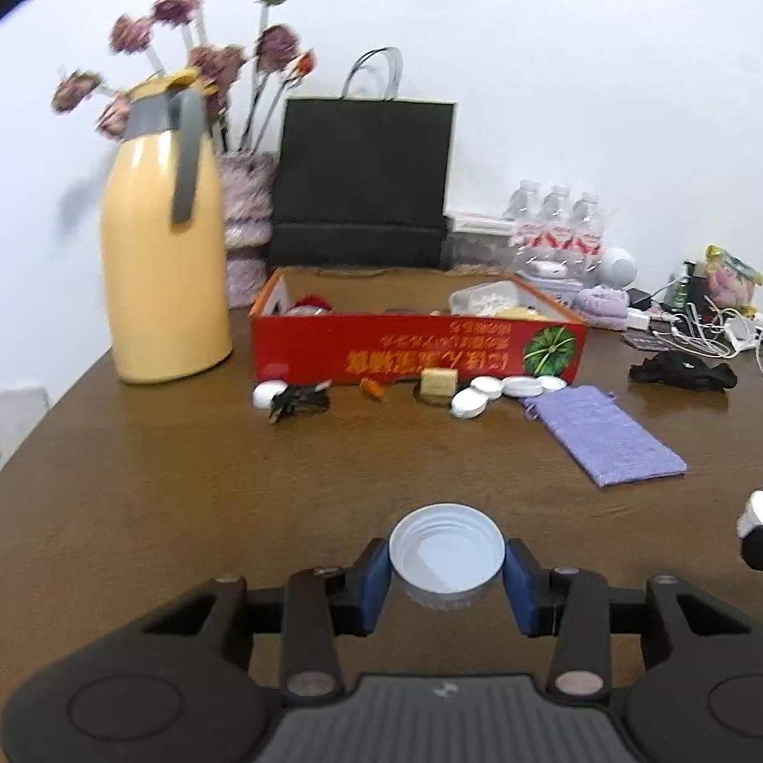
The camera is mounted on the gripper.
**vertically in the picture, does the red cardboard box at column 379, row 333 go down or up to reach the white lid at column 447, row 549?**
Down.

**Moving the purple pouch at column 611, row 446 toward the yellow thermos jug: is that a move to the left or to the right in this view?**
Left.

**The red cardboard box at column 379, row 333: which way does the purple pouch have to move to get there, right or left?**
Left.

**Where the white lid at column 447, row 549 currently is, that's where the yellow thermos jug at column 162, row 203 should go; what's the move in the camera's left/right, up/down and forward/back directions?**
25.4 cm to the right / 24.4 cm down / 16.9 cm back.

**With an aperture of 7 cm, is the gripper too narrow for the white lid?**
No.

**To get to the yellow thermos jug, what vertical direction in the photo does the purple pouch need to move in?**
Up.

**If the gripper picked up the white lid, would it bring it closer to the camera or farther from the camera to place it at the purple pouch?**
Farther.

